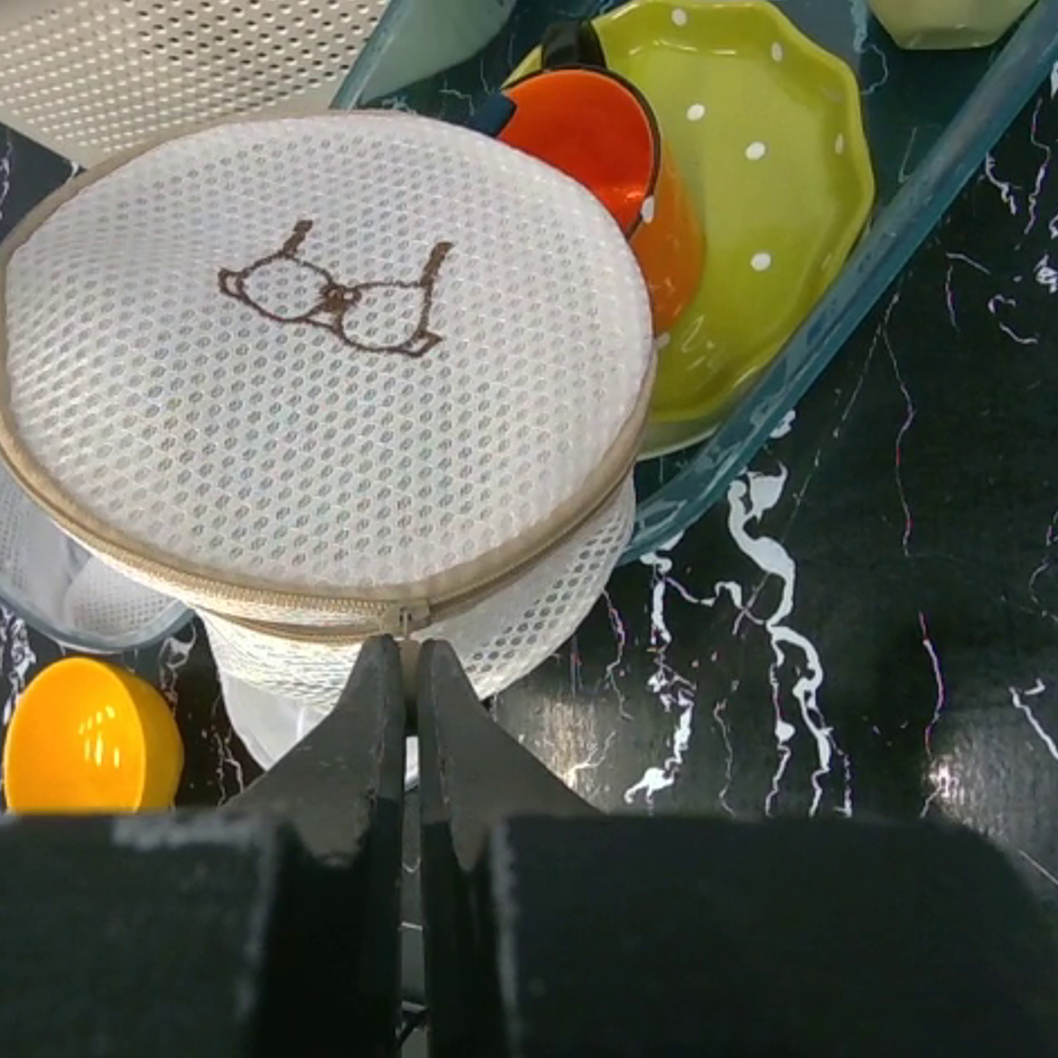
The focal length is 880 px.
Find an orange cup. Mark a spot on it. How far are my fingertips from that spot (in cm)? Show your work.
Where the fingertips would meet: at (409, 661), depth ≈ 14.9 cm
Orange cup: at (582, 120), depth ≈ 32.1 cm
Forward = object depth - fingertip depth = 32.1 - 14.9 = 17.2 cm
Right of the fingertips ≈ 6.2 cm
Down from the fingertips ≈ -17.6 cm
Straight-line distance = √(forward² + right² + down²) = √(17.2² + 6.2² + (-17.6)²) = 25.4 cm
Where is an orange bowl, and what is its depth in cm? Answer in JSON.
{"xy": [93, 740], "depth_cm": 49.7}
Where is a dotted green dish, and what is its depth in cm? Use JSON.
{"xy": [758, 108], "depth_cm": 36.4}
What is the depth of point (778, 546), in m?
0.358
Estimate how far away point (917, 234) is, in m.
0.275
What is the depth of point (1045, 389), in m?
0.320
